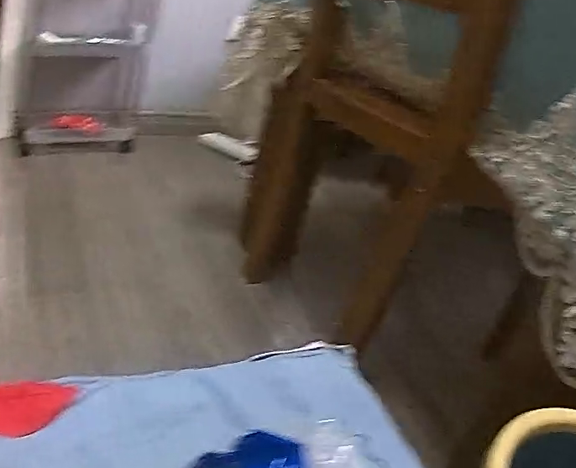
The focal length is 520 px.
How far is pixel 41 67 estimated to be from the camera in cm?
138.2

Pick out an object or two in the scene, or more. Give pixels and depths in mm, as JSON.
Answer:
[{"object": "wooden chair", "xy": [400, 62], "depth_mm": 687}]

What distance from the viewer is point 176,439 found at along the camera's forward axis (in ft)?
1.087

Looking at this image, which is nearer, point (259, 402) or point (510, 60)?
point (259, 402)

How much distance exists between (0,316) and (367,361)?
631 millimetres

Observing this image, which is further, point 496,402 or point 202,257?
point 202,257

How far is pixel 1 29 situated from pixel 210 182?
2.733 feet

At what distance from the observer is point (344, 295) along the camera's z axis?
104.0cm

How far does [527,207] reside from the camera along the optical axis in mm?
508

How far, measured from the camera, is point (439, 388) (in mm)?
834

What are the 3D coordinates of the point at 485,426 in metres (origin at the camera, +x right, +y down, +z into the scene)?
(0.235, 0.221, 0.549)

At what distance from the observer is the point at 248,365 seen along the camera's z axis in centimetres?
41.6

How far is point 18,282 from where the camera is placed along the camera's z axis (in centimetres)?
83.9

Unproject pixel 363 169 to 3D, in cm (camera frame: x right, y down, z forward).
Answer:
(26.5, -23.6, 183.6)

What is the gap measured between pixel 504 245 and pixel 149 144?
115.2 cm

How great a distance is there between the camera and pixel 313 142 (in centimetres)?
91.2

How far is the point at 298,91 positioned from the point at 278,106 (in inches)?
3.18

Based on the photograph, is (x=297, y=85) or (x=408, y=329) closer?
(x=297, y=85)
